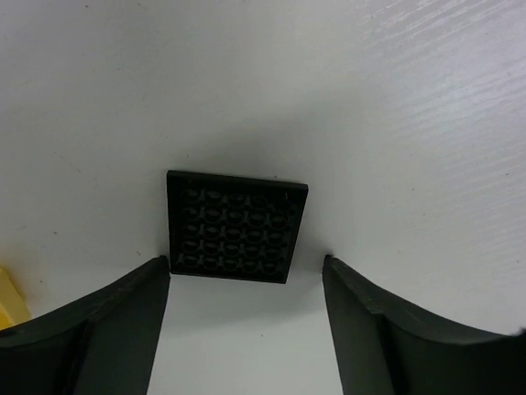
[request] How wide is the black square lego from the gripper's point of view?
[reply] 4.8 centimetres.
